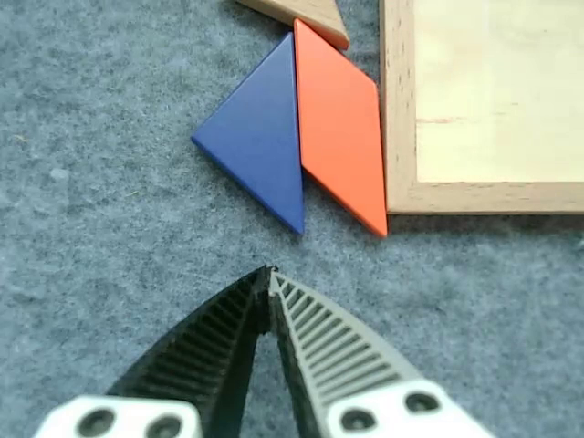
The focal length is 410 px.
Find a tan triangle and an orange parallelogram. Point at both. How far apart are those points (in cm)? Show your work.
Tan triangle: pixel (321, 14), depth ~ 13.2 cm
Orange parallelogram: pixel (341, 154), depth ~ 12.7 cm
Offset in the image plane ~ 4.6 cm
Depth offset = 13.2 - 12.7 = 0.5 cm
Distance = sqrt(offset in the image plane**2 + depth offset**2) = sqrt(4.6**2 + 0.5**2) = 4.6 cm
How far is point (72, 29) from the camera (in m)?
0.141
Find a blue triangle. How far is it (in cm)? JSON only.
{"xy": [250, 136], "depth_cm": 12.7}
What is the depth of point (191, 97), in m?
0.139
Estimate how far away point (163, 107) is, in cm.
13.8
